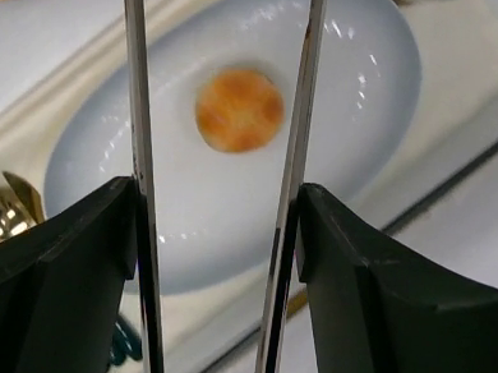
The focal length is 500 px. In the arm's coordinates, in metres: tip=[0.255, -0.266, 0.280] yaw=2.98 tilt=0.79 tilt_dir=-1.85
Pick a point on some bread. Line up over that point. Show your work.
Bread: pixel (241, 110)
Going straight down, the gripper lands at: (192, 124)
Gap right in the picture: about 0.035 m
Gap up in the picture: about 0.013 m
Picture right, in the arm's axes = (cos(yaw), sin(yaw)) = (cos(2.98), sin(2.98)) = (-0.987, 0.161)
Picture up, in the arm's axes = (-sin(yaw), cos(yaw)) = (-0.161, -0.987)
Move = gap right * picture right + gap up * picture up = 0.035 * (-0.987, 0.161) + 0.013 * (-0.161, -0.987) = (-0.037, -0.007) m
New position = tip + move = (0.255, -0.266) + (-0.037, -0.007) = (0.218, -0.273) m
Distance to move = sqrt((-0.037)^2 + (-0.007)^2) = 0.038 m
Lined up before moving (within 0.02 m)? 0.038 >= 0.02, so no
